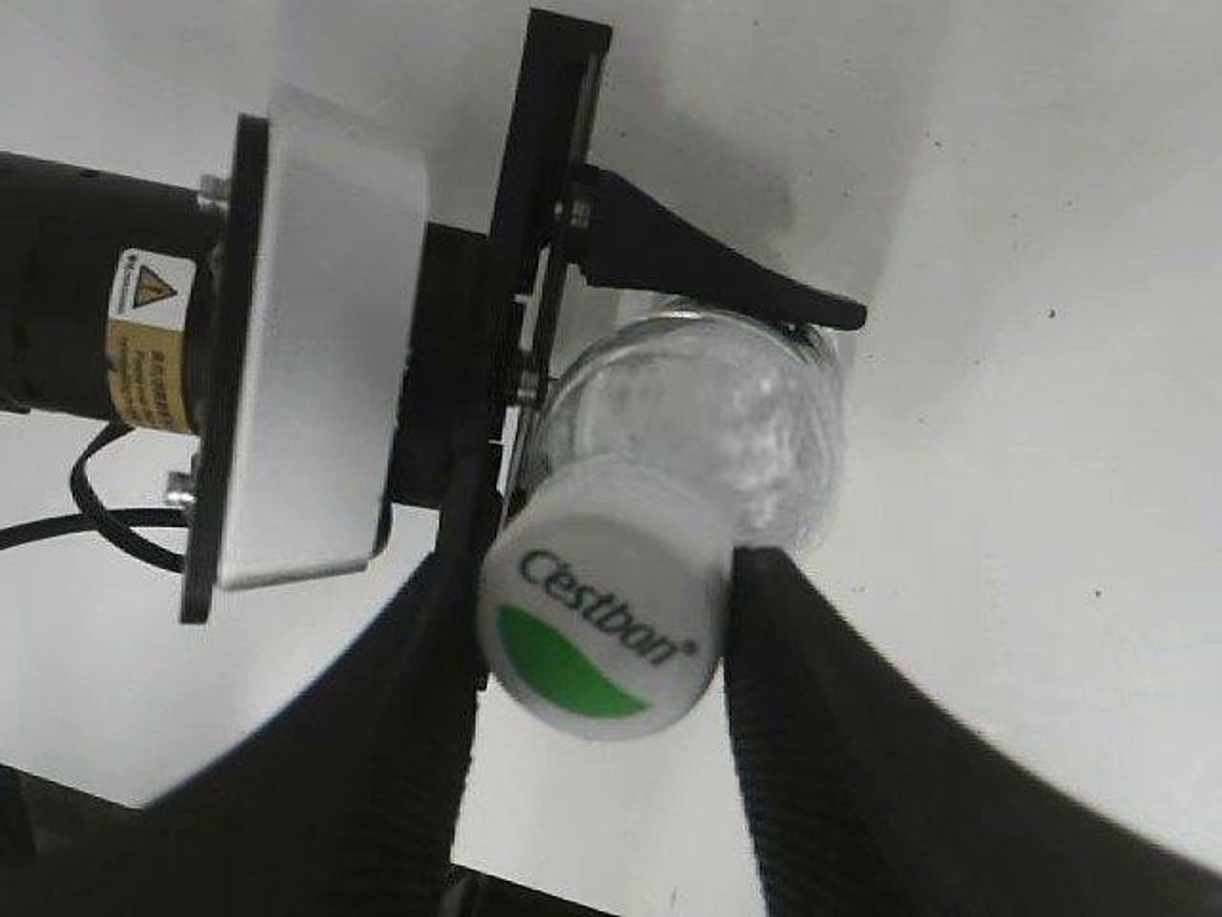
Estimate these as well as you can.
How far should the jaws open to grab the white cap? Round it.
0.03 m
Tell me which of the bottle and the white cap sits nearer to the lens.
the white cap
